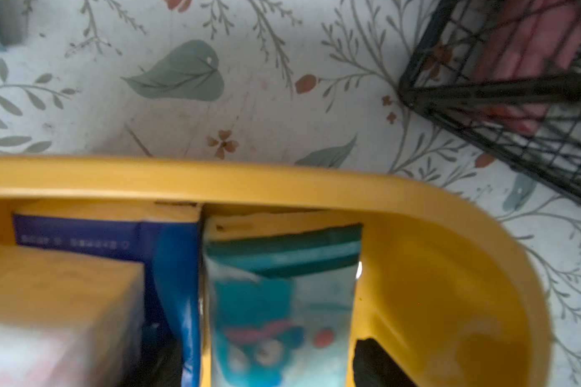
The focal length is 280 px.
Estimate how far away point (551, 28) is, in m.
0.09
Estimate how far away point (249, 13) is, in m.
0.10
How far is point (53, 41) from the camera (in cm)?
9.9
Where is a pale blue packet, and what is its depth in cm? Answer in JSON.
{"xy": [282, 261], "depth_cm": 8.2}
